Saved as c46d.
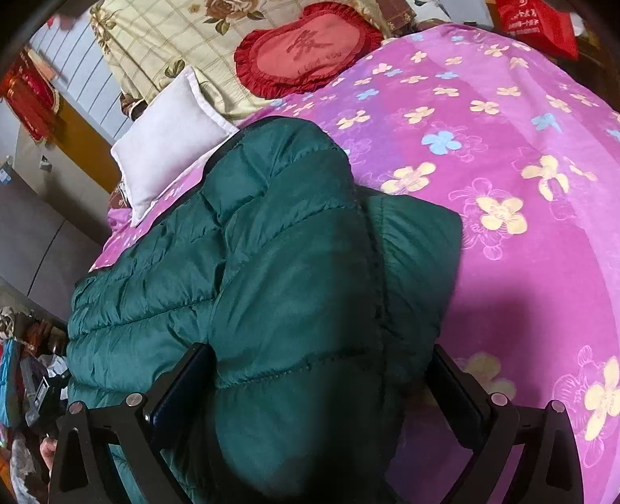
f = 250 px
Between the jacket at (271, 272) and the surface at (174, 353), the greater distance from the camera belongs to the surface at (174, 353).
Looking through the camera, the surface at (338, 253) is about 0.08 m away.
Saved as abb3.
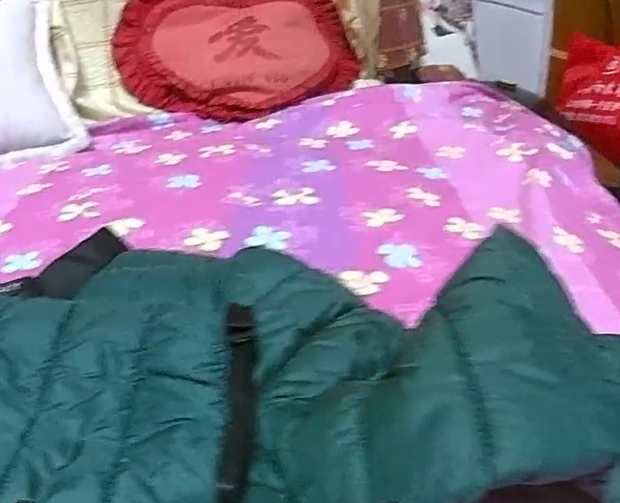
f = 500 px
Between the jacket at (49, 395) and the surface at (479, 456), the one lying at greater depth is the jacket at (49, 395).
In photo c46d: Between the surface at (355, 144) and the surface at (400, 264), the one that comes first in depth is the surface at (400, 264).
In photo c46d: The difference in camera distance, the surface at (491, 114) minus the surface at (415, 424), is 0.09 m.
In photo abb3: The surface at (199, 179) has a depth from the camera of 0.54 m.
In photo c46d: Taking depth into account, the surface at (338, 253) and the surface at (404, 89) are 0.35 m apart.
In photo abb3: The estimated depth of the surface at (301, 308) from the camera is 0.29 m.
